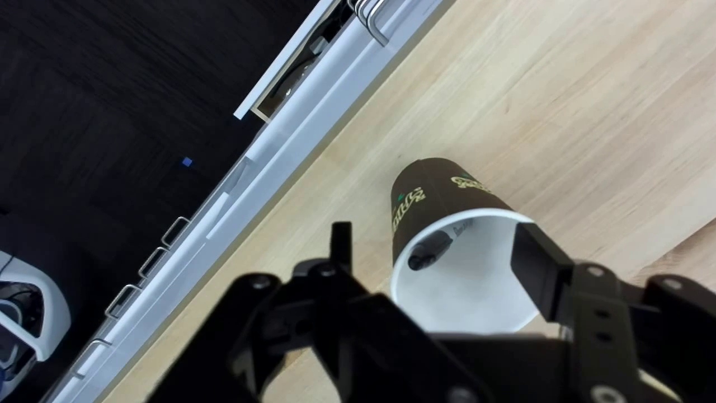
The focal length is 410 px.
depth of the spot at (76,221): 50.4 inches.
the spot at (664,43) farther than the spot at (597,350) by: 7.4 inches.
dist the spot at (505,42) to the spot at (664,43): 4.2 inches.
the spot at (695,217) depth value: 13.1 inches.
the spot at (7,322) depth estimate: 40.1 inches.
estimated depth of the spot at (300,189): 11.8 inches.
